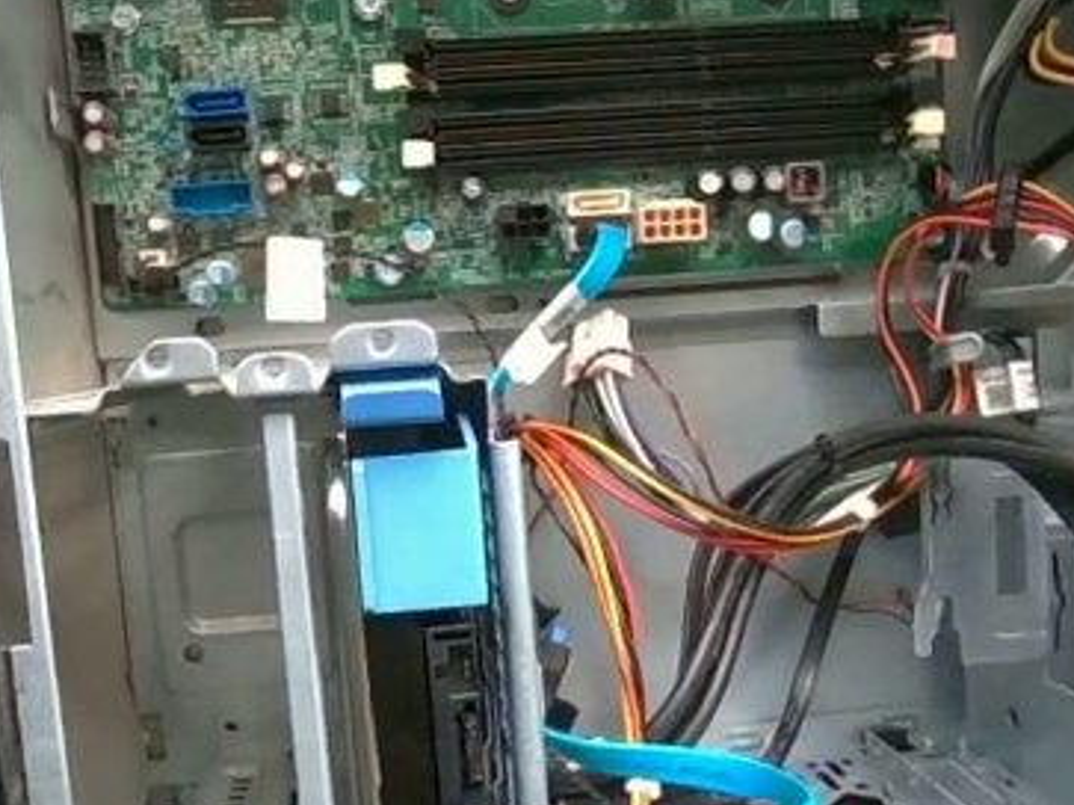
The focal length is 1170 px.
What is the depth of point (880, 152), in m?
0.341
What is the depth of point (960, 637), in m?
0.314
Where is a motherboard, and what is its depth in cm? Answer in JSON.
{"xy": [424, 4], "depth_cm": 32.4}
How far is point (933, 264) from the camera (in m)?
0.340
